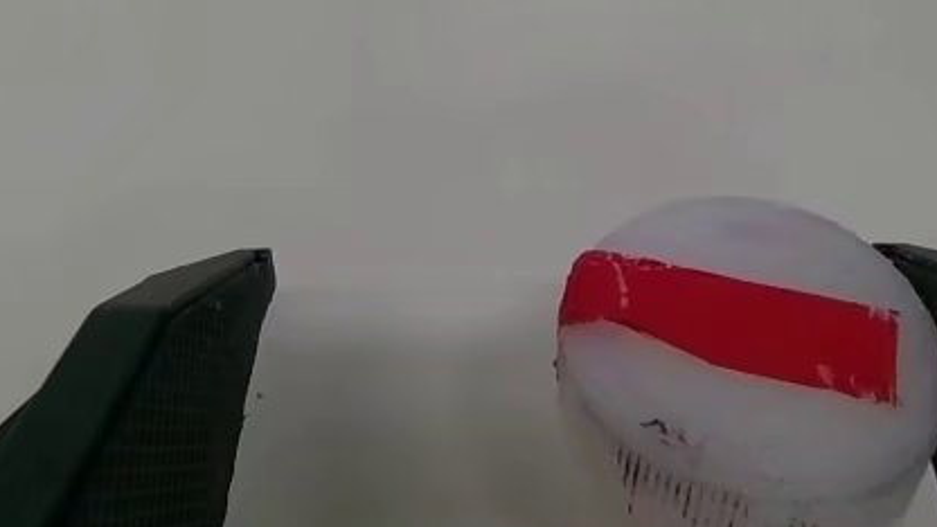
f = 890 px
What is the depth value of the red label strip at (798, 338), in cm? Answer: 7.8 cm
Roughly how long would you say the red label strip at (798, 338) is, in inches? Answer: 1.2 in
